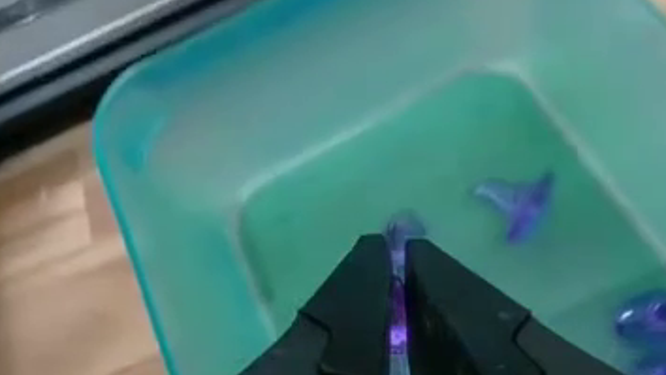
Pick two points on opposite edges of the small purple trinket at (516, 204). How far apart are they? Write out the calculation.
Physical span ≈ 1.8 cm
Edges: (513, 183), (521, 241)
Apparent span = √((521 - 513)² + (241 - 183)²) = 59 px
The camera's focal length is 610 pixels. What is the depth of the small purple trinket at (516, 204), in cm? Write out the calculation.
Distance from the camera = focal length · physical span / apparent span = 610 · 1.8 / 59 = 18.6 cm
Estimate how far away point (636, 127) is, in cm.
18.6
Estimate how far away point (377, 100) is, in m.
0.21
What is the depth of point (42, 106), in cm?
22.2
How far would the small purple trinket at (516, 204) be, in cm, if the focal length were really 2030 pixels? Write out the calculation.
Distance from the camera = focal length · physical span / apparent span = 2030 · 1.8 / 59 = 61.9 cm
